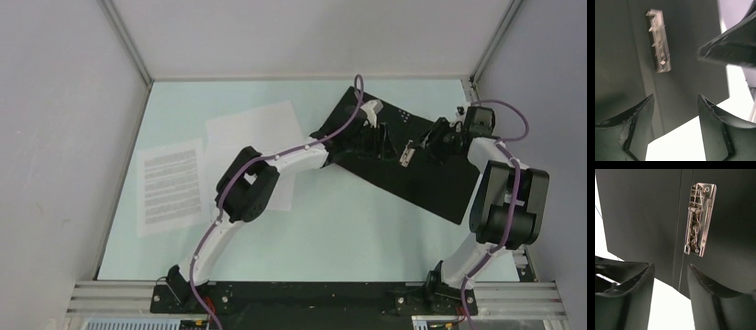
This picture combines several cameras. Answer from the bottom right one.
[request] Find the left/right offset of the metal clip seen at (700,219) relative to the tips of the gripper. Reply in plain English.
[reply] Close to 1.6 inches to the right.
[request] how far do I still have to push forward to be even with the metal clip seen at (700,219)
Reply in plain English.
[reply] 2.6 inches along the approach axis.
